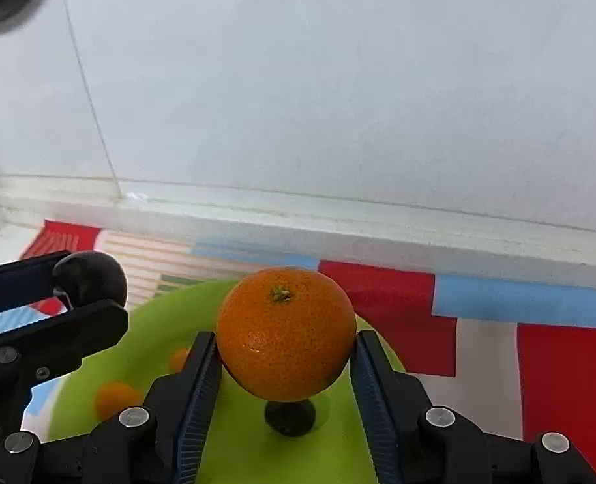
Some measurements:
<question>In this picture, how far from the camera is pixel 145,234? In centimeters, please. Say it as you would aloud.</question>
<answer>thirty-four centimetres</answer>
<question>Distance of pixel 312,11 from the lens? In centimeters, please. Say it as you would aloud.</question>
<answer>twenty centimetres</answer>
<question>What's the z-distance of pixel 0,420 from the camera? In centimeters, please. Say it as you would aloud.</question>
<answer>seven centimetres</answer>
<question>I'm wondering how far pixel 145,234 is from pixel 312,11. In centimeters, please. Say it as you would aloud.</question>
<answer>twenty-three centimetres</answer>
<question>camera to pixel 233,122 distance pls
In centimeters, please. Say it as you would aloud.</question>
<answer>twenty-six centimetres</answer>
